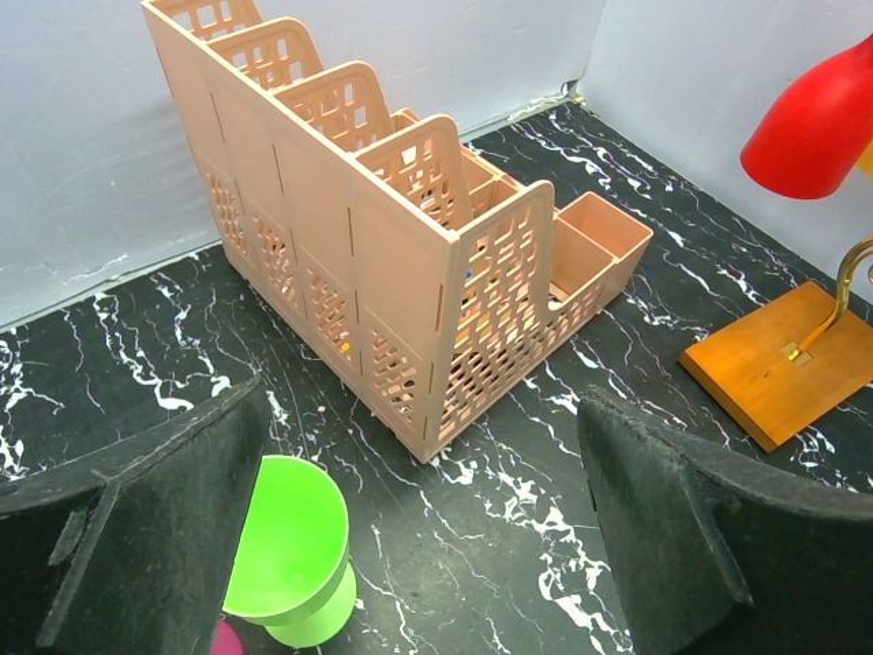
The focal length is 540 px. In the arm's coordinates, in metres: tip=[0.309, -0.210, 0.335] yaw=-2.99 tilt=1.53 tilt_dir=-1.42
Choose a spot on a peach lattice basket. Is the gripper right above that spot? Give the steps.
Peach lattice basket: at (431, 276)
Going straight down, the gripper lands at: (391, 616)
Offset right in the picture ≈ 0.010 m
Offset up in the picture ≈ 0.121 m
Picture right, in the arm's axes = (cos(yaw), sin(yaw)) = (cos(-2.99), sin(-2.99)) = (-0.989, -0.151)
Picture up, in the arm's axes = (-sin(yaw), cos(yaw)) = (0.151, -0.989)
Move = offset right * picture right + offset up * picture up = 0.010 * (-0.989, -0.151) + 0.121 * (0.151, -0.989) = (0.008, -0.121) m
Goal = tip + move = (0.309, -0.210) + (0.008, -0.121) = (0.317, -0.331) m
Distance to move = sqrt(0.008^2 + (-0.121)^2) = 0.121 m
Lined up (within 0.02 m)? 0.121 >= 0.02, so no
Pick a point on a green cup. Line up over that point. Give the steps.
Green cup: at (304, 607)
Going straight down, the gripper lands at: (391, 616)
Offset right in the picture ≈ -0.046 m
Offset up in the picture ≈ -0.023 m
Picture right, in the arm's axes = (cos(yaw), sin(yaw)) = (cos(-2.99), sin(-2.99)) = (-0.989, -0.151)
Picture up, in the arm's axes = (-sin(yaw), cos(yaw)) = (0.151, -0.989)
Move = offset right * picture right + offset up * picture up = -0.046 * (-0.989, -0.151) + (-0.023) * (0.151, -0.989) = (0.042, 0.030) m
Goal = tip + move = (0.309, -0.210) + (0.042, 0.030) = (0.351, -0.180) m
Distance to move = sqrt(0.042^2 + 0.030^2) = 0.052 m
Lined up before the move (within 0.02 m)? 0.052 >= 0.02, so no
